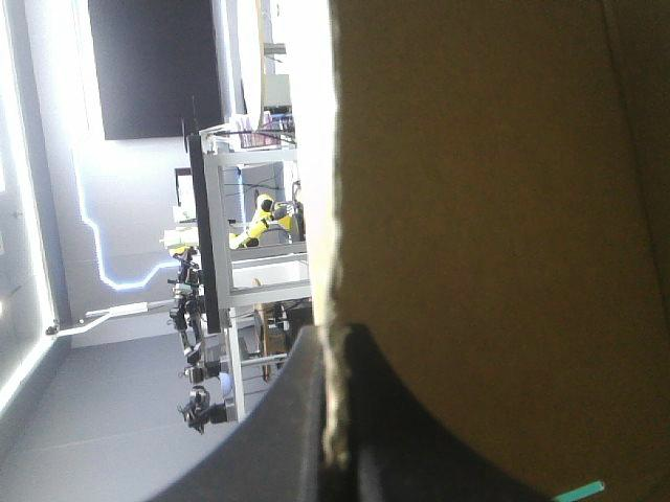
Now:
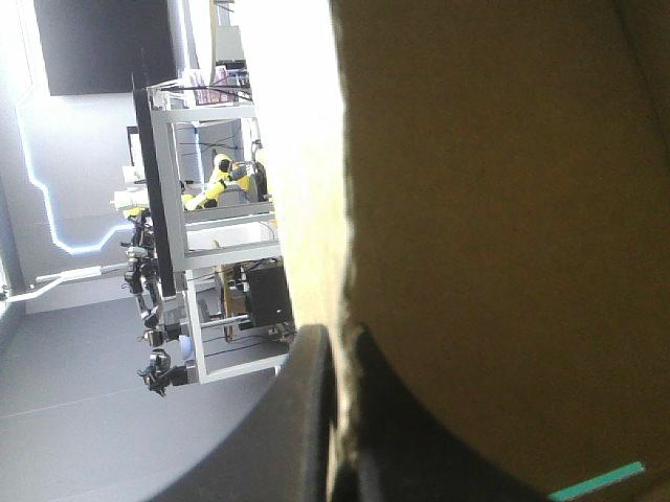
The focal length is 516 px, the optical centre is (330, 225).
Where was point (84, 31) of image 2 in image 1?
[139, 80]
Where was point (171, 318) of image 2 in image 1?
[211, 355]
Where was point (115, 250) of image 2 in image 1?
[158, 287]
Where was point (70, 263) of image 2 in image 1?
[116, 298]
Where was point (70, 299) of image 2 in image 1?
[115, 335]
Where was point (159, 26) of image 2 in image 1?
[208, 74]
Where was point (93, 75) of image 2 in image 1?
[145, 121]
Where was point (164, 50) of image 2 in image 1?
[212, 96]
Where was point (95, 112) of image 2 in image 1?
[146, 154]
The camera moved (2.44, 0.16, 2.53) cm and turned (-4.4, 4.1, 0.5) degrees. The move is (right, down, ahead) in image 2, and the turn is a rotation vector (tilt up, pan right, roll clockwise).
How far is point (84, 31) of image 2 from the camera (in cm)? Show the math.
Same point in image 1: (139, 80)
Lens distortion: small
Without the rotation = (139, 80) rotated by (4.4, -4.1, -0.5) degrees = (89, 33)
Disparity in x = 89 − 84 = 5 px, too small to triangulate
Depth by eye ≈ 478.1 cm
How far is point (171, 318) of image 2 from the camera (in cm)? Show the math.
Same point in image 1: (211, 355)
Lens distortion: small
Without the rotation = (211, 355) rotated by (4.4, -4.1, -0.5) degrees = (175, 317)
Disparity in x = 175 − 171 = 4 px, too small to triangulate
Depth by eye ≈ 321.0 cm
